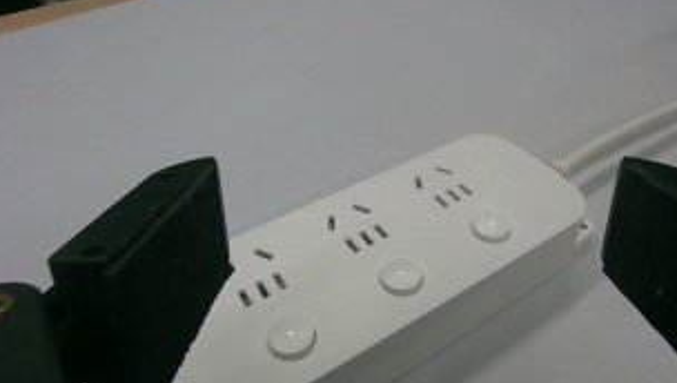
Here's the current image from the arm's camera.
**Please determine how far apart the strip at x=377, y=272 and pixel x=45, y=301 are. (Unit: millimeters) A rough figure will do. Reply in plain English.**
~113 mm

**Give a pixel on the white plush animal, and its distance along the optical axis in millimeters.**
I don't see any white plush animal in this image.

